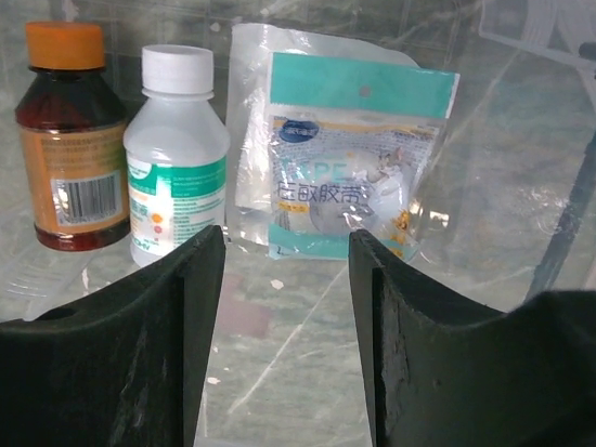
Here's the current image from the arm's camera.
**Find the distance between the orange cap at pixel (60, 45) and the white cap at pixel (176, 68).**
Roughly 4.7 centimetres in a straight line.

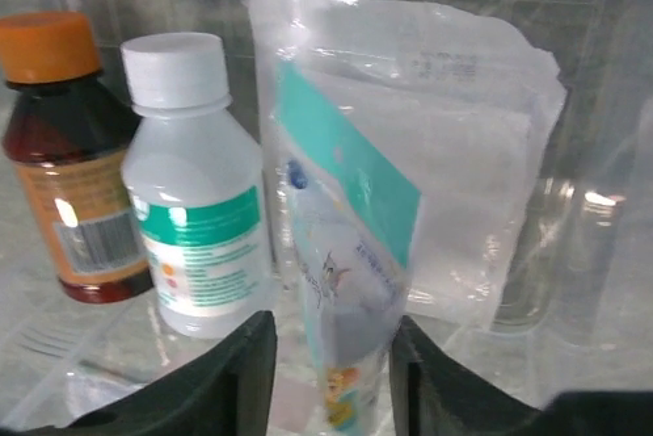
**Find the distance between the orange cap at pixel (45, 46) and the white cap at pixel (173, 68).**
Roughly 4.5 centimetres in a straight line.

